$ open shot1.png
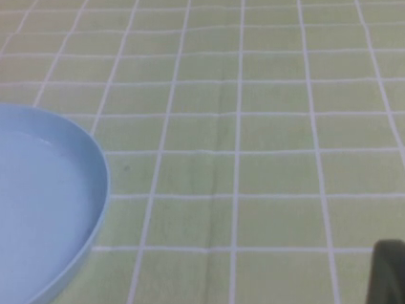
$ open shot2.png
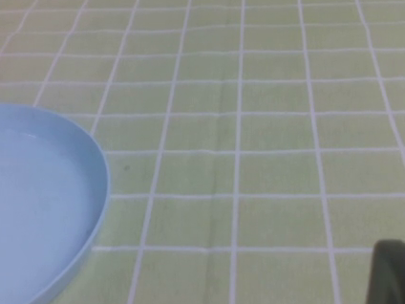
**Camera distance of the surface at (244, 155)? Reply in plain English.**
The camera is separated from the surface at (244, 155) by 360 mm.

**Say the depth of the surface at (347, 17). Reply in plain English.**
In this image, the depth of the surface at (347, 17) is roughly 492 mm.

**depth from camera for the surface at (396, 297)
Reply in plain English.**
The distance between the camera and the surface at (396, 297) comes out to 99 mm.

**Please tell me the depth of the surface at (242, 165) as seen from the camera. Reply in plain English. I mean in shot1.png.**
The distance from the camera to the surface at (242, 165) is 354 mm.

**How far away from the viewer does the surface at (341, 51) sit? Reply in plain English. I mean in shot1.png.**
The range from the camera to the surface at (341, 51) is 452 mm.

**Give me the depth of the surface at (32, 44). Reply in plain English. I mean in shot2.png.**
Along the camera's viewing axis, the surface at (32, 44) is 488 mm out.

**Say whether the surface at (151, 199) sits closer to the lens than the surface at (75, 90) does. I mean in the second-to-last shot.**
yep

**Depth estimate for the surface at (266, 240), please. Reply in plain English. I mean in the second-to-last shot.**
The surface at (266, 240) sits 304 mm from the camera.

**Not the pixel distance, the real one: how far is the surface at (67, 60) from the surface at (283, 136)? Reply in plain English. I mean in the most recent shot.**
The segment joining the surface at (67, 60) and the surface at (283, 136) has a length of 194 mm.

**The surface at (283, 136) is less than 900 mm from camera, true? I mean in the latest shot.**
yep

